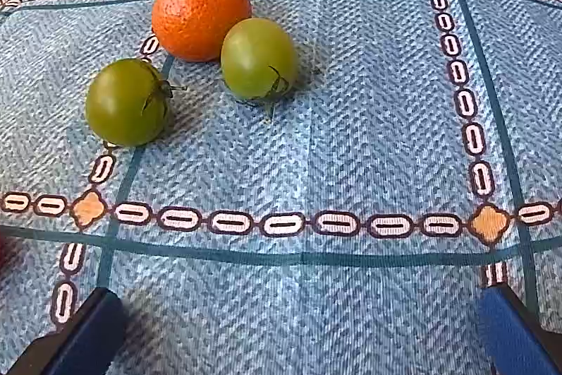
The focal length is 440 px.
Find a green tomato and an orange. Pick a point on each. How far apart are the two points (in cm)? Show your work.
Green tomato: at (259, 56), depth ~ 14.1 cm
Orange: at (196, 8), depth ~ 14.8 cm
Gap in the image plane ~ 3.2 cm
Depth gap = 14.8 - 14.1 = 0.7 cm
Straight-line distance = sqrt(gap in the image plane**2 + depth gap**2) = sqrt(3.2**2 + 0.7**2) = 3.3 cm
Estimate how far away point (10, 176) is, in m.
0.136
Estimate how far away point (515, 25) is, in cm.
17.7
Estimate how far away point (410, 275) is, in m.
0.117
